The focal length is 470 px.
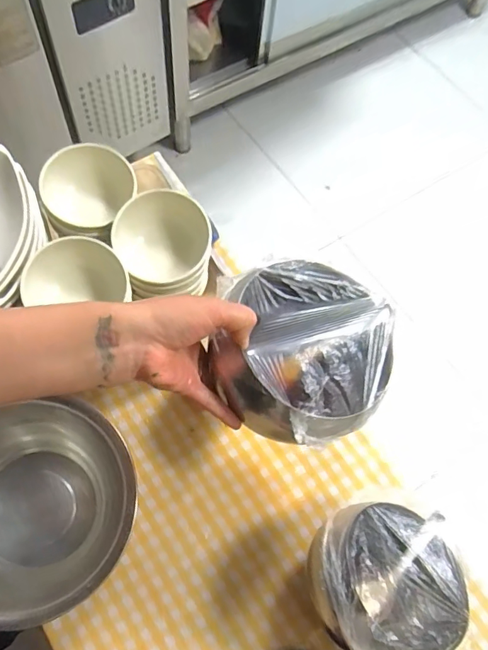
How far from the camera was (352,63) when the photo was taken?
2.22 metres

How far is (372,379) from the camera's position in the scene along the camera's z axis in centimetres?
42.8

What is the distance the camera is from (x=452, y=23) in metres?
2.39

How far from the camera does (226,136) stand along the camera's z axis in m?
2.03

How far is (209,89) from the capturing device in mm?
1816

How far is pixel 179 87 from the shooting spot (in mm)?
1729

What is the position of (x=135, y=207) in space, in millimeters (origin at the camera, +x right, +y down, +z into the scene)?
(-145, -137, 634)

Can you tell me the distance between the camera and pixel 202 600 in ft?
1.70

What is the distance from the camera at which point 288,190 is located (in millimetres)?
1805

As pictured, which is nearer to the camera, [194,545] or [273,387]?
[273,387]

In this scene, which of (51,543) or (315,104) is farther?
(315,104)

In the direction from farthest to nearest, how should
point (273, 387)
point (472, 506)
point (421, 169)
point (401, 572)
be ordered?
1. point (421, 169)
2. point (472, 506)
3. point (401, 572)
4. point (273, 387)

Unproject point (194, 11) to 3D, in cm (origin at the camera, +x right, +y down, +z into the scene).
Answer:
(-17.4, -90.3, 165.4)

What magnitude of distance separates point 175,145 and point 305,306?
5.315 ft

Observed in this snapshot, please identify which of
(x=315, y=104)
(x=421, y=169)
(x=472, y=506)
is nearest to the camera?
(x=472, y=506)

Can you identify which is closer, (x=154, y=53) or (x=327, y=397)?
(x=327, y=397)

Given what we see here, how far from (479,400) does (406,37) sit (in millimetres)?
1631

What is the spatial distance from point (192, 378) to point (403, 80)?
231.3 centimetres

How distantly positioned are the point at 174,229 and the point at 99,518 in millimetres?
397

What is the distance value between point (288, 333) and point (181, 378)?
0.344ft

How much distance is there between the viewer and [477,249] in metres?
1.58

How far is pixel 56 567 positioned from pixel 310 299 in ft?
1.41

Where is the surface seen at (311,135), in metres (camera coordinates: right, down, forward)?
(0.247, -0.710, 2.152)
